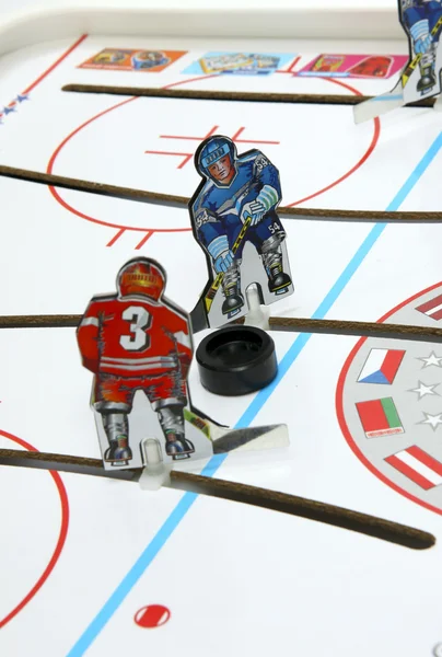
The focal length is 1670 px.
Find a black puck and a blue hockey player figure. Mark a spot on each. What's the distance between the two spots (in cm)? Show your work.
Black puck: pixel (236, 360), depth ≈ 56.5 cm
Blue hockey player figure: pixel (237, 218), depth ≈ 57.3 cm
Difference in the image plane ≈ 4.9 cm
Depth difference = 57.3 - 56.5 = 0.8 cm
Total distance = √(difference in the image plane² + depth difference²) = √(4.9² + 0.8²) = 5.0 cm
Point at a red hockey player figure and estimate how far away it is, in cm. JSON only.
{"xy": [138, 356], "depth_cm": 51.4}
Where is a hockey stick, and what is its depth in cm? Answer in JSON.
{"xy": [212, 291], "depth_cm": 57.7}
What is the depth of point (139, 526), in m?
0.510
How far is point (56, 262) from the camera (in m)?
0.654
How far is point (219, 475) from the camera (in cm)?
52.5
